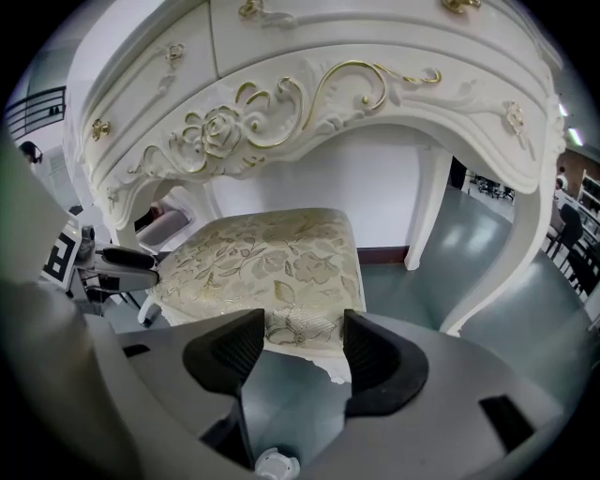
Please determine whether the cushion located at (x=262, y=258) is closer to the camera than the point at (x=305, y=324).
no
